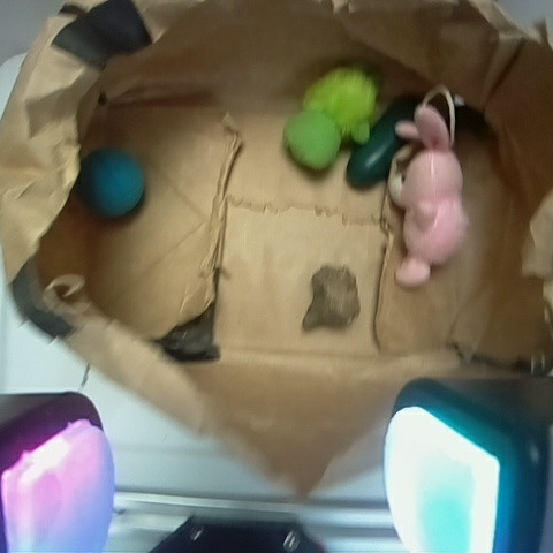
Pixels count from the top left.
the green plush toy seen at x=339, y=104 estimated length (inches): 2.4
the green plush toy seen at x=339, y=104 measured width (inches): 1.5
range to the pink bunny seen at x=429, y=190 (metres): 0.206
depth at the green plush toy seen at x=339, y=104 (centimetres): 21.7
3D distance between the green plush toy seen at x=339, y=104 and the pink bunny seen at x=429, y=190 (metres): 0.071
